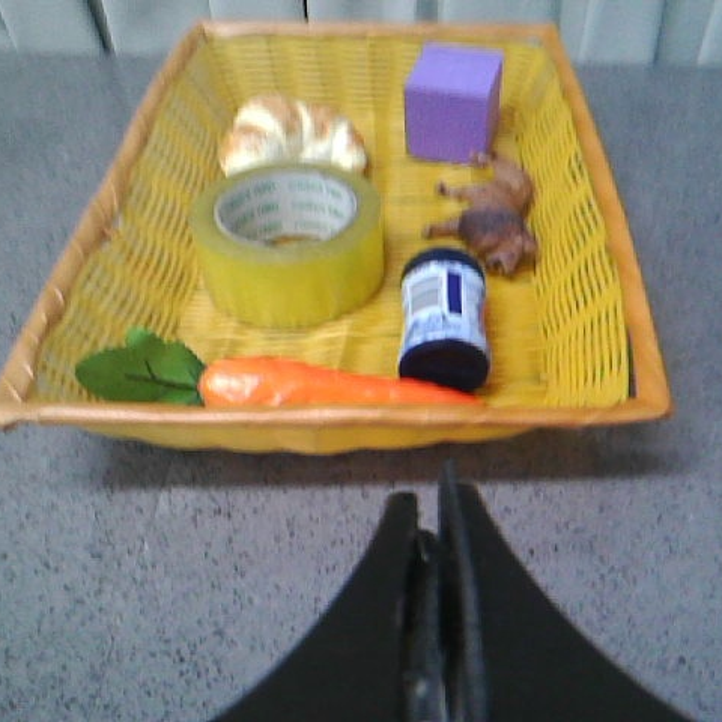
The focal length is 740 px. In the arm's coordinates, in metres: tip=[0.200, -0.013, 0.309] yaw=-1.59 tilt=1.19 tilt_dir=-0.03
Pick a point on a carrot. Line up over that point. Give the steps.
Carrot: at (256, 379)
Going straight down, the gripper lands: below the image
Error right in the image ≈ -0.081 m
Error up in the image ≈ 0.181 m
Image right, in the arm's axes = (cos(yaw), sin(yaw)) = (cos(-1.59), sin(-1.59)) = (-0.019, -1.000)
Image up, in the arm's axes = (-sin(yaw), cos(yaw)) = (1.000, -0.019)
Move = error right × image right + error up × image up = -0.081 × (-0.019, -1.000) + 0.181 × (1.000, -0.019) = (0.183, 0.078) m
Goal = tip + move = (0.200, -0.013) + (0.183, 0.078) = (0.383, 0.065) m
Distance to move = √(0.183² + 0.078²) = 0.199 m
Already lined up (within 0.02 m)? 0.199 ≥ 0.02, so no
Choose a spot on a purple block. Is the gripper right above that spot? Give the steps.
Purple block: at (453, 81)
Going straight down, the gripper lands: below the image
Error right in the image ≈ 0.020 m
Error up in the image ≈ 0.432 m
Image right, in the arm's axes = (cos(yaw), sin(yaw)) = (cos(-1.59), sin(-1.59)) = (-0.019, -1.000)
Image up, in the arm's axes = (-sin(yaw), cos(yaw)) = (1.000, -0.019)
Move = error right × image right + error up × image up = 0.020 × (-0.019, -1.000) + 0.432 × (1.000, -0.019) = (0.432, -0.028) m
Goal = tip + move = (0.200, -0.013) + (0.432, -0.028) = (0.632, -0.041) m
Distance to move = √(0.432² + (-0.028)²) = 0.433 m
Lined up (within 0.02 m)? 0.433 ≥ 0.02, so no
